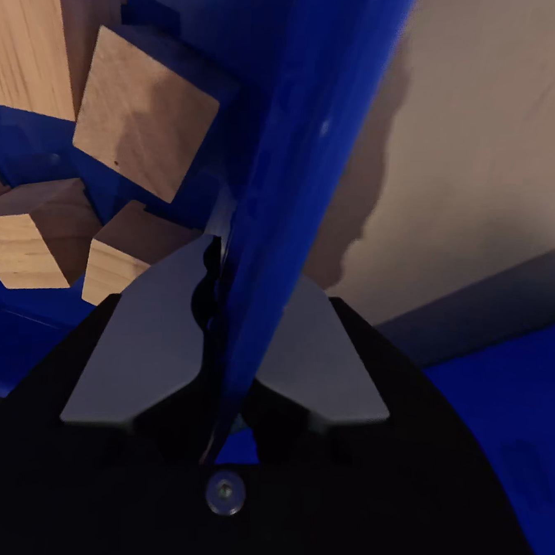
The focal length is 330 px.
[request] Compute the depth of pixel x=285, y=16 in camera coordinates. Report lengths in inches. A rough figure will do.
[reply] 4 inches.
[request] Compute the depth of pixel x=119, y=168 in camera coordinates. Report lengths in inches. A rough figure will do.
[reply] 4 inches.
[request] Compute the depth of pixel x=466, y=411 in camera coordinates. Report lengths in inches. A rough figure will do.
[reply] 7 inches.
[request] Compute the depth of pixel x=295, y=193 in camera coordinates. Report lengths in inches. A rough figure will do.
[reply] 2 inches.
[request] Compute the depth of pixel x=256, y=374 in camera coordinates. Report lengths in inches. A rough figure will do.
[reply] 3 inches.
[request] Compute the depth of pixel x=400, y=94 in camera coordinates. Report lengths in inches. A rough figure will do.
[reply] 5 inches.
